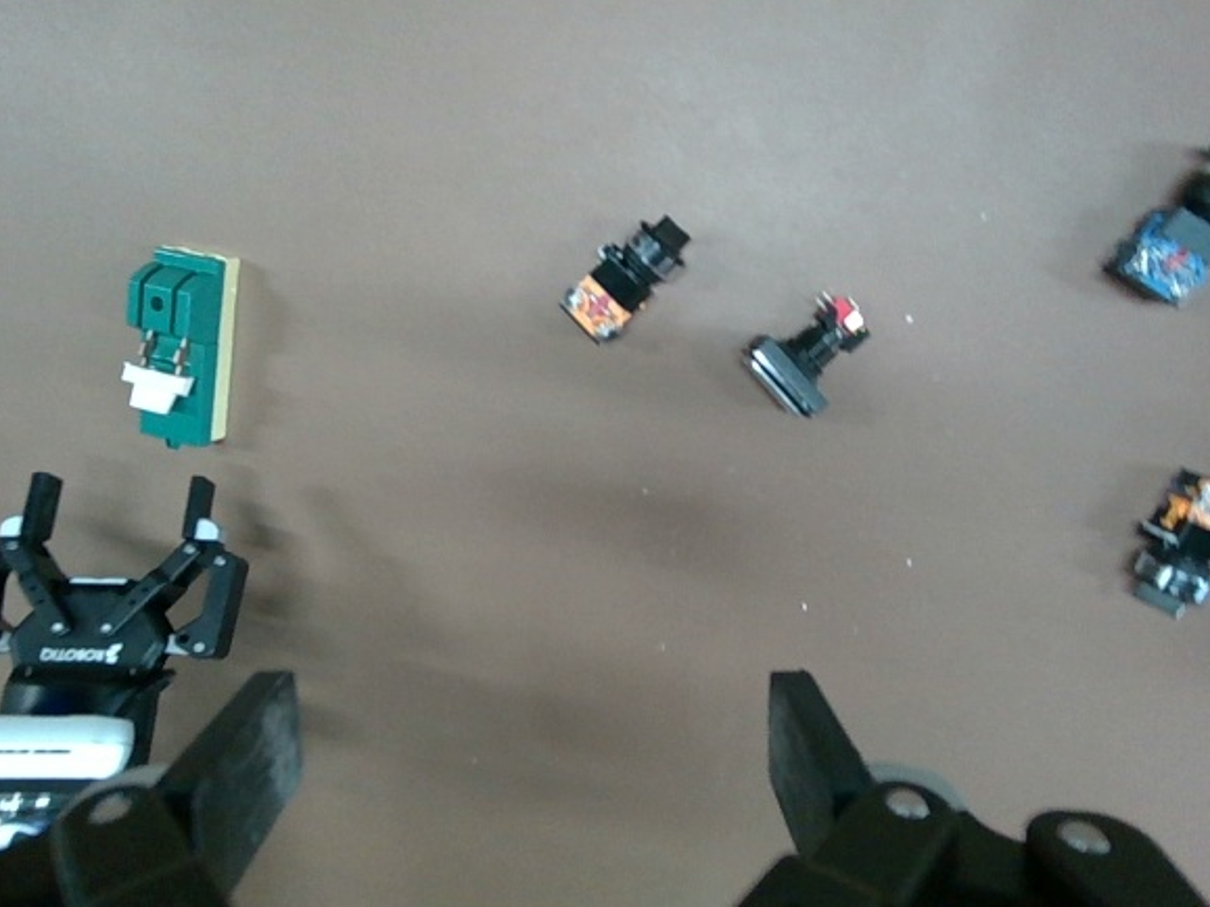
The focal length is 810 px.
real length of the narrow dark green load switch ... 12.4 centimetres
